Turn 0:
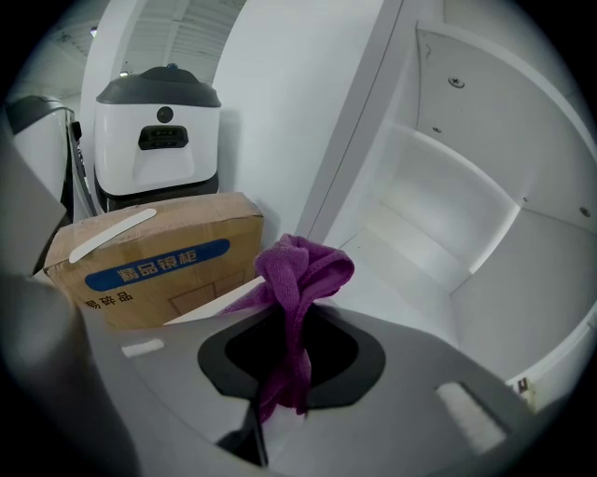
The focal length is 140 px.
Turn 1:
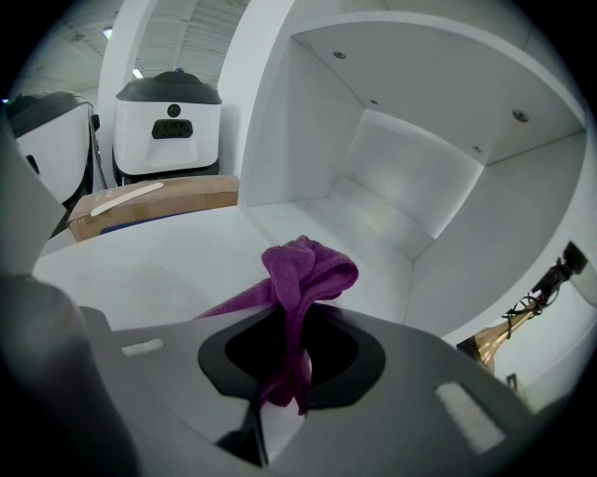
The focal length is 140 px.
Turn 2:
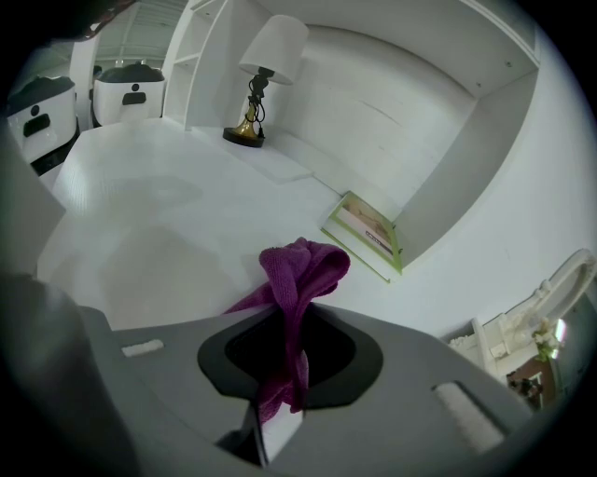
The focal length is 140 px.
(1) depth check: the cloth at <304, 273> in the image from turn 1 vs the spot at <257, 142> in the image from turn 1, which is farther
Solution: The spot at <257, 142> in the image from turn 1.
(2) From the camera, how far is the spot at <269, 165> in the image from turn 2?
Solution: 31.9 cm.
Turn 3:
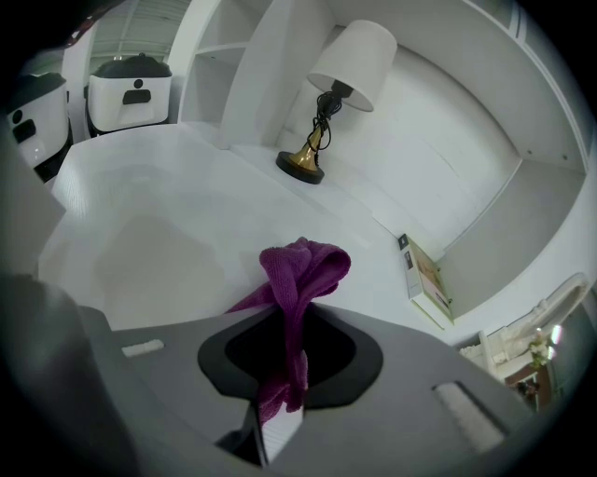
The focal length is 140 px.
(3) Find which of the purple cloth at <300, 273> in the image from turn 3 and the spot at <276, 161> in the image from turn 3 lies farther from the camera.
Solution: The spot at <276, 161> in the image from turn 3.
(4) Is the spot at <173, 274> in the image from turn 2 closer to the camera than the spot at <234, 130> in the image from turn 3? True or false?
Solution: True.
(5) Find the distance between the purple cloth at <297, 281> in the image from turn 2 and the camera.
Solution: 10.0 cm.
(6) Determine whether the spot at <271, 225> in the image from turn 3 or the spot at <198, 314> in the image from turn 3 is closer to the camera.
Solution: The spot at <198, 314> in the image from turn 3.
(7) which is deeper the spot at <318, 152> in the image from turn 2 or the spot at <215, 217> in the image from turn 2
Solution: The spot at <318, 152> in the image from turn 2.
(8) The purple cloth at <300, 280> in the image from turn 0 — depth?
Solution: 9.7 cm.
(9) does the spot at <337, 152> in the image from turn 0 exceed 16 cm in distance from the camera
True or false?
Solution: False.
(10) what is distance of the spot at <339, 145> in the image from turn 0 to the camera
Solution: 8.6 cm.
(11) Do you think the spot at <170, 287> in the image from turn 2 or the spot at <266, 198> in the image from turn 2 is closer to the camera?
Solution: The spot at <170, 287> in the image from turn 2.
